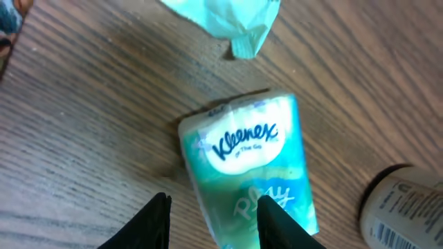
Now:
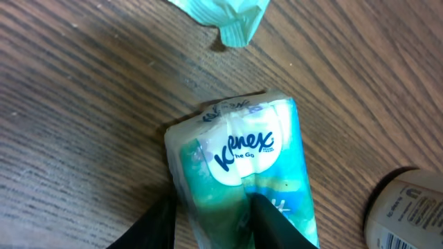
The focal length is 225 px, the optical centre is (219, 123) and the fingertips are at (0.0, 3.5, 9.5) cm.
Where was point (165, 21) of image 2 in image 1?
[184, 35]
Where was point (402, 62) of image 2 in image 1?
[399, 68]
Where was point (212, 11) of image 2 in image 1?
[224, 27]
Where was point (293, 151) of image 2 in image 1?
[295, 141]
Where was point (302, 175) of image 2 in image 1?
[302, 165]
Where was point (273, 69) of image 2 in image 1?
[277, 75]
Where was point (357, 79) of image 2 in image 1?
[356, 83]
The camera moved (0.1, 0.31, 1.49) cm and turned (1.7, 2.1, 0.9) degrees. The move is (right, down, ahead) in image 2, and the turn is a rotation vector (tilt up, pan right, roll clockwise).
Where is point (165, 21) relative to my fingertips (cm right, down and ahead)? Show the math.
In image 1: (184, 35)
Lens distortion: small
With the camera's turn undone = (184, 35) rotated by (-1.7, -2.1, -0.9) degrees = (175, 43)
Shift in y = 43 - 21 = 22 px
Pixels from centre = 43 - 123 = -80 px
Depth = (focal length * move down - pixels from centre * move ahead) / shift = (225 * 0.31 - (-80) * 1.49) / 22 = (69.75 - (-119.2)) / 22 = 188.95 / 22 = 8.6 cm
Right of the camera = (x - centre x) * depth / focal length = (165 - 219) * 8.6 / 225 = -2.1 cm
Down from the camera = (y - centre y) * depth / focal length = (21 - 123) * 8.6 / 225 = -3.9 cm
From the fingertips = (right, down, depth) - fingertips = (-2.1, -3.9, 8.6) - (0.0, 3.5, 9.5) = (-2.1, -7.4, -0.9) cm
Is that point where the fingertips would close? no
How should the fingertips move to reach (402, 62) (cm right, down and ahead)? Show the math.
In image 1: (399, 68)
Lens distortion: small
With the camera's turn undone = (399, 68) rotated by (-1.7, -2.1, -0.9) degrees = (384, 74)
Shift in x = 384 - 402 = -18 px
Pixels from centre = 384 - 219 = 165 px
Depth = (focal length * move right - pixels from centre * move ahead) / shift = (225 * 0.1 - 165 * 1.49) / (-18) = (22.5 - 245.85) / (-18) = -223.35 / (-18) = 12.4 cm
Right of the camera = (x - centre x) * depth / focal length = (402 - 219) * 12.4 / 225 = 10.1 cm
Down from the camera = (y - centre y) * depth / focal length = (62 - 123) * 12.4 / 225 = -3.4 cm
From the fingertips = (right, down, depth) - fingertips = (10.1, -3.4, 12.4) - (0.0, 3.5, 9.5) = (10.1, -6.9, 2.9) cm
Is that point where the fingertips would close? no
